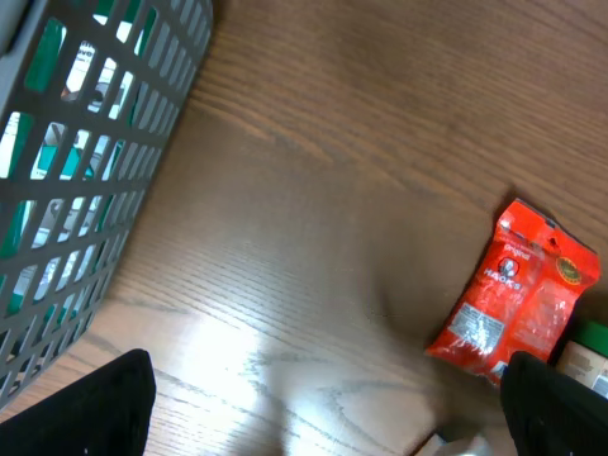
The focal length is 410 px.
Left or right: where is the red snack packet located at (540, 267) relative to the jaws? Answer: right
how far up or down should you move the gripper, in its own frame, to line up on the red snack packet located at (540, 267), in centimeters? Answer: down 12.4
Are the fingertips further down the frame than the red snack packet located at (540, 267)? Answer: yes
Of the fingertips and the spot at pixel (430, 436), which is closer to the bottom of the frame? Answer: the spot at pixel (430, 436)
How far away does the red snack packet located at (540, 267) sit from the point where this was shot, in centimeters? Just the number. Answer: 37.3
